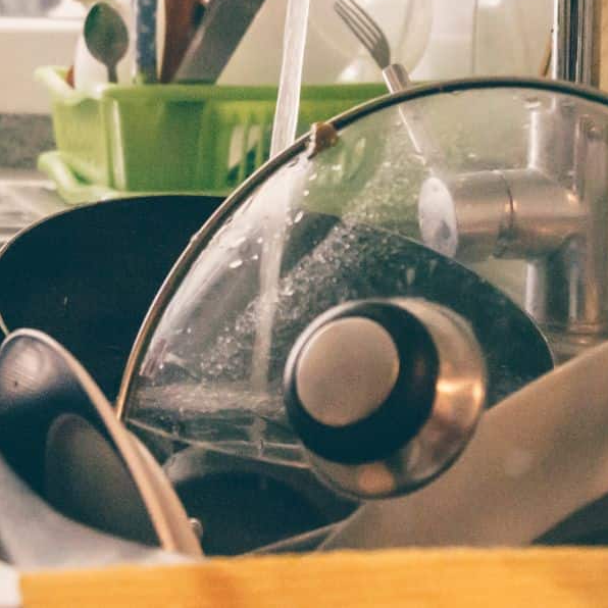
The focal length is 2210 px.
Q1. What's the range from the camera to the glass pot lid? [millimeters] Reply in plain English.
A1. The estimated depth of the glass pot lid from the camera is 816 mm.

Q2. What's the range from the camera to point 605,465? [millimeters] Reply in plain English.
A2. The estimated depth of point 605,465 from the camera is 794 mm.

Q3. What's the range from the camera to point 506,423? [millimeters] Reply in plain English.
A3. The estimated depth of point 506,423 from the camera is 791 mm.

